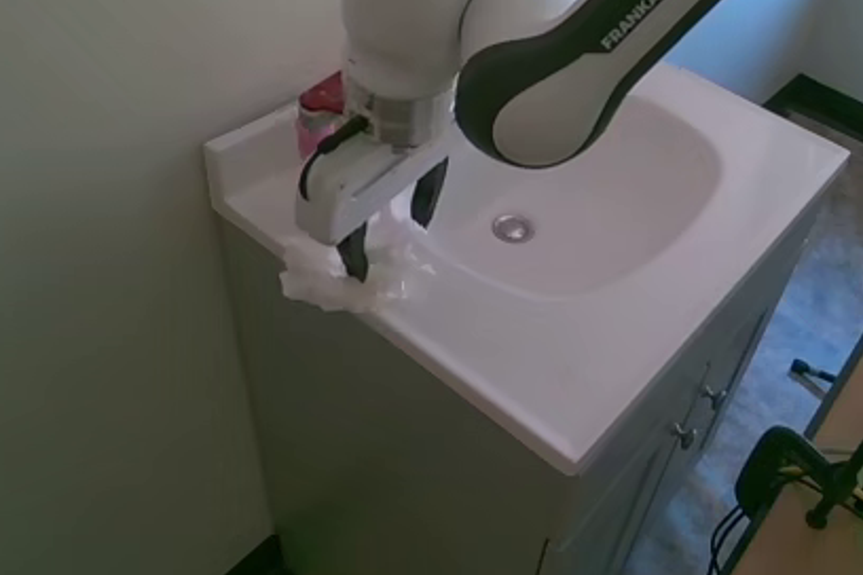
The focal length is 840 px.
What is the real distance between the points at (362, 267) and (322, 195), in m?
0.136
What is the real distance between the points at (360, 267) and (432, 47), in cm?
24.3
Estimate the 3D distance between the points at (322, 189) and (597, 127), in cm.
21.7
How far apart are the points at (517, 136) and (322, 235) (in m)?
0.205
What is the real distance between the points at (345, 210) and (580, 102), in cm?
22.6
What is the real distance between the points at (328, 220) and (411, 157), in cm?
9.5
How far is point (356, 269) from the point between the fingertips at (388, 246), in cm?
5.1
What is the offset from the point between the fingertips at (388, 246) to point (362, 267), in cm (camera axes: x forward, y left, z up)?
-4.9, 1.3, -1.8
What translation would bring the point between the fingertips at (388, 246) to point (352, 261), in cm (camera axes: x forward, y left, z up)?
-5.0, 2.2, -1.2
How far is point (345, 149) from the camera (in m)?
0.626
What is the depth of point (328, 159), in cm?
61.5
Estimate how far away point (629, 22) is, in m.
0.493
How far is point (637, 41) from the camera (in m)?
0.504
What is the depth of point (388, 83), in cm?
59.9
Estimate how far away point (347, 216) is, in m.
0.655
